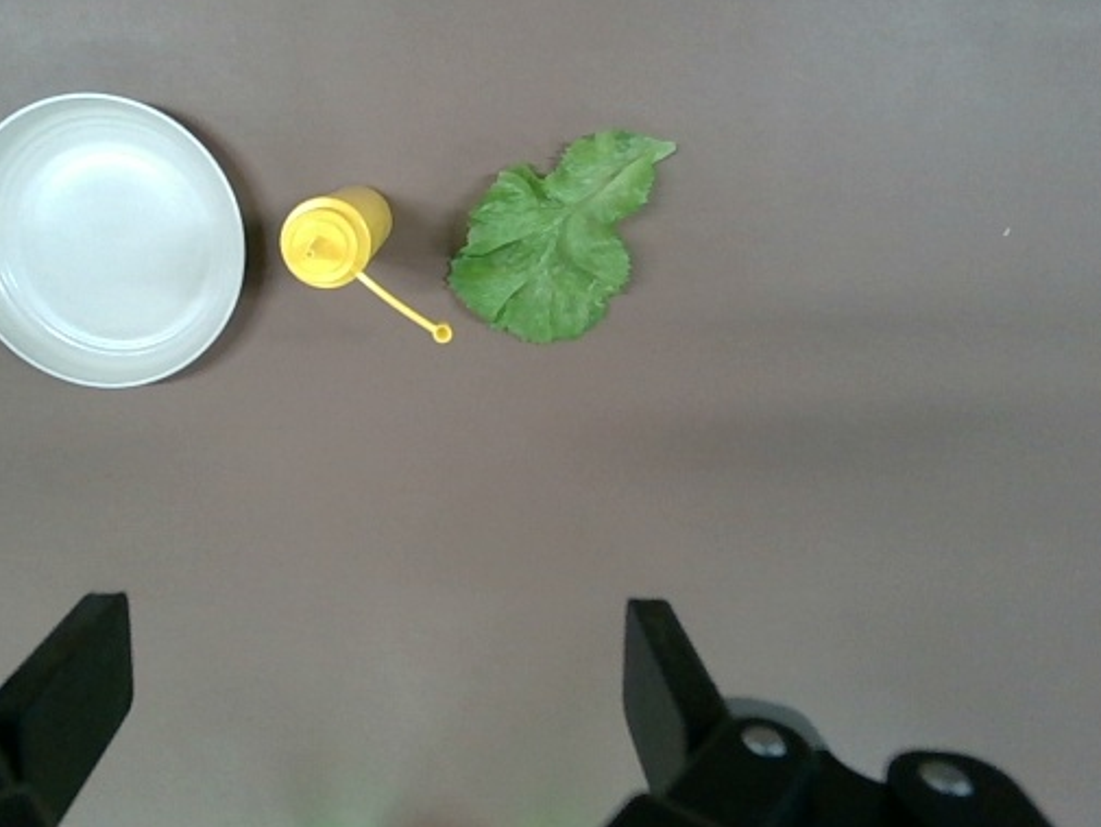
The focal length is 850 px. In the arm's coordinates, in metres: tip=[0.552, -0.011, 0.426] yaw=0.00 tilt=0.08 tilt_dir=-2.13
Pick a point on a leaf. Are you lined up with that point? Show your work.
Leaf: pixel (539, 265)
Spot straight below the gripper: (446, 283)
Error right in the image ≈ 0.063 m
Error up in the image ≈ 0.013 m
Image right, in the arm's axes = (cos(yaw), sin(yaw)) = (cos(0.00), sin(0.00)) = (1.000, 0.000)
Image up, in the arm's axes = (-sin(yaw), cos(yaw)) = (0.000, 1.000)
Move = error right × image right + error up × image up = 0.063 × (1.000, 0.000) + 0.013 × (0.000, 1.000) = (0.063, 0.013) m
New position = tip + move = (0.552, -0.011) + (0.063, 0.013) = (0.615, 0.002) m
Length of the move = √(0.063² + 0.013²) = 0.064 m
Lined up (within 0.02 m)? 0.064 ≥ 0.02, so no
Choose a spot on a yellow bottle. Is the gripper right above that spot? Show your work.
Yellow bottle: pixel (332, 232)
Spot straight below the gripper: (446, 283)
Error right in the image ≈ -0.055 m
Error up in the image ≈ 0.049 m
Image right, in the arm's axes = (cos(yaw), sin(yaw)) = (cos(0.00), sin(0.00)) = (1.000, 0.000)
Image up, in the arm's axes = (-sin(yaw), cos(yaw)) = (0.000, 1.000)
Move = error right × image right + error up × image up = -0.055 × (1.000, 0.000) + 0.049 × (0.000, 1.000) = (-0.055, 0.049) m
New position = tip + move = (0.552, -0.011) + (-0.055, 0.049) = (0.497, 0.038) m
Length of the move = √((-0.055)² + 0.049²) = 0.074 m
Lined up (within 0.02 m)? 0.074 ≥ 0.02, so no
